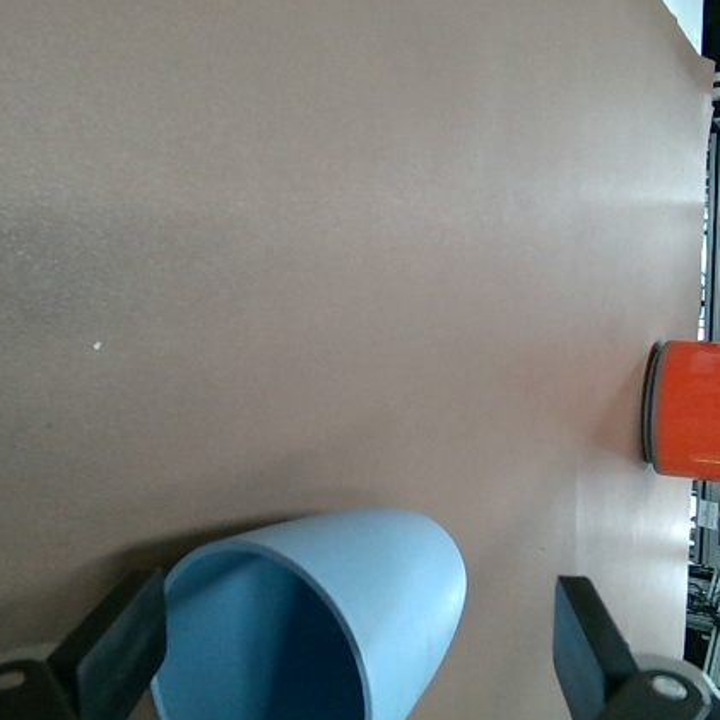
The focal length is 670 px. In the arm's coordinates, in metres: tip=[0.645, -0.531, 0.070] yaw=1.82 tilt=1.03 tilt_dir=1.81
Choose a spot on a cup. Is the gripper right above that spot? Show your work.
Cup: pixel (313, 645)
Where the gripper would land: (321, 601)
Error right in the picture ≈ 0.043 m
Error up in the picture ≈ -0.043 m
Picture right, in the arm's axes = (cos(yaw), sin(yaw)) = (cos(1.82), sin(1.82)) = (-0.247, 0.969)
Picture up, in the arm's axes = (-sin(yaw), cos(yaw)) = (-0.969, -0.247)
Move = error right × picture right + error up × picture up = 0.043 × (-0.247, 0.969) + (-0.043) × (-0.969, -0.247) = (0.031, 0.052) m
Target = tip + move = (0.645, -0.531) + (0.031, 0.052) = (0.676, -0.479) m
Length of the move = √(0.031² + 0.052²) = 0.061 m
Lined up (within 0.02 m)? 0.061 ≥ 0.02, so no
